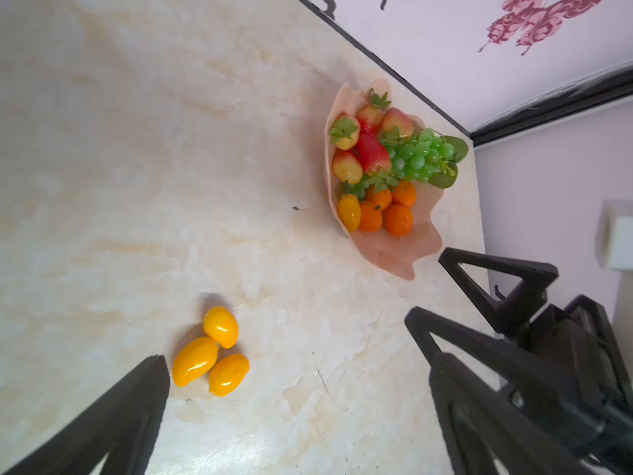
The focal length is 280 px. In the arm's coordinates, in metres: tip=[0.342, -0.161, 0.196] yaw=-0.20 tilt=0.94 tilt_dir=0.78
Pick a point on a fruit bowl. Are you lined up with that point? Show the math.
Fruit bowl: pixel (391, 251)
Where the gripper would land if it went straight down: (165, 326)
Gap right in the picture ≈ 0.279 m
Gap up in the picture ≈ 0.078 m
Picture right, in the arm's axes = (cos(yaw), sin(yaw)) = (cos(-0.20), sin(-0.20)) = (0.980, -0.199)
Picture up, in the arm's axes = (-sin(yaw), cos(yaw)) = (0.199, 0.980)
Move = gap right × picture right + gap up × picture up = 0.279 × (0.980, -0.199) + 0.078 × (0.199, 0.980) = (0.289, 0.021) m
New position = tip + move = (0.342, -0.161) + (0.289, 0.021) = (0.631, -0.140) m
Distance to move = √(0.289² + 0.021²) = 0.290 m
Lined up (within 0.02 m)? 0.290 ≥ 0.02, so no
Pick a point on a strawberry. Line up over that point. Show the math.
Strawberry: pixel (347, 168)
Where the gripper would land if it went straight down: (165, 326)
Gap right in the picture ≈ 0.182 m
Gap up in the picture ≈ 0.165 m
Picture right, in the arm's axes = (cos(yaw), sin(yaw)) = (cos(-0.20), sin(-0.20)) = (0.980, -0.199)
Picture up, in the arm's axes = (-sin(yaw), cos(yaw)) = (0.199, 0.980)
Move = gap right × picture right + gap up × picture up = 0.182 × (0.980, -0.199) + 0.165 × (0.199, 0.980) = (0.211, 0.125) m
New position = tip + move = (0.342, -0.161) + (0.211, 0.125) = (0.553, -0.036) m
Distance to move = √(0.211² + 0.125²) = 0.245 m
Lined up before moving (within 0.02 m)? 0.245 ≥ 0.02, so no
